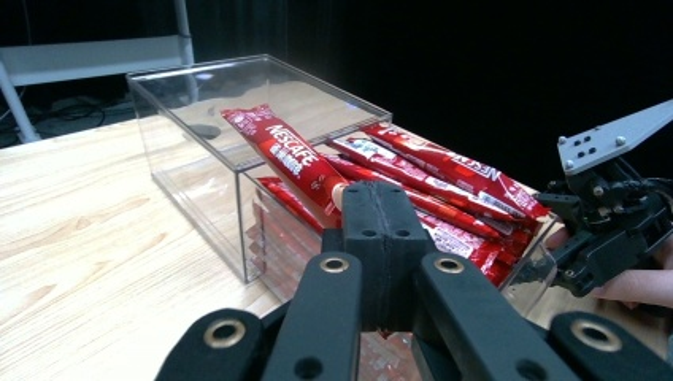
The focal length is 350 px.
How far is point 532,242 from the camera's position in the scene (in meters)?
0.22

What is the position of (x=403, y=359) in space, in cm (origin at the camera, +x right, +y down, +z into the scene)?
(3.4, 8.7, 17.6)

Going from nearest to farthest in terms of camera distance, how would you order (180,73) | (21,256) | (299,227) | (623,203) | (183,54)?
(299,227), (623,203), (21,256), (180,73), (183,54)

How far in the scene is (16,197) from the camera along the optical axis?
0.32 meters

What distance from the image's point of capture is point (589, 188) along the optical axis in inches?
9.66

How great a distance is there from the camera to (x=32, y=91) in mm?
1612

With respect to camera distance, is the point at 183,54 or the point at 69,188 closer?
the point at 69,188

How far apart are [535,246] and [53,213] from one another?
0.39 meters

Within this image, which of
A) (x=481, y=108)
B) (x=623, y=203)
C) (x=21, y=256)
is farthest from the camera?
(x=481, y=108)

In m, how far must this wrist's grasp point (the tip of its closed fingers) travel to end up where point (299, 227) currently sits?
0.10

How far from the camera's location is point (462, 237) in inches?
7.98

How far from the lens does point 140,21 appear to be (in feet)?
5.34

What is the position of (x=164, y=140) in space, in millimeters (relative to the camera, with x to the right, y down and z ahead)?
(-147, -43, 292)

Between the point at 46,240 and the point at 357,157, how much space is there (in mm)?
268

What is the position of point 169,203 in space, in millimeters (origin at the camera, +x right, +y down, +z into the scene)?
(-166, 13, 340)

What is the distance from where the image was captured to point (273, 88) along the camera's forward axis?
0.40 metres

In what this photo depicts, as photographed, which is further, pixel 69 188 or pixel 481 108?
pixel 481 108

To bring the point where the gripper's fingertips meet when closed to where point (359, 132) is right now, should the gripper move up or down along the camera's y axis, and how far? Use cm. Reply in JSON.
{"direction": "up", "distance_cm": 5.4}

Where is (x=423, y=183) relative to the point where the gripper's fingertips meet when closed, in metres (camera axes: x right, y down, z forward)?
(0.048, -0.012, 0.116)

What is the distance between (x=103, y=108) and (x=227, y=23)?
0.77 meters

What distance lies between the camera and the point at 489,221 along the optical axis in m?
0.23

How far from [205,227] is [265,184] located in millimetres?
102

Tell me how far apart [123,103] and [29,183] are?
67.36 inches

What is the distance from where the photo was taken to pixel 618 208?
232mm

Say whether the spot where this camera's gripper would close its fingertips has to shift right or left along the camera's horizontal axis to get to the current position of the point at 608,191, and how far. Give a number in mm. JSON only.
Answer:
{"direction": "right", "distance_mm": 176}

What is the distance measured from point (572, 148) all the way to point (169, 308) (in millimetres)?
324
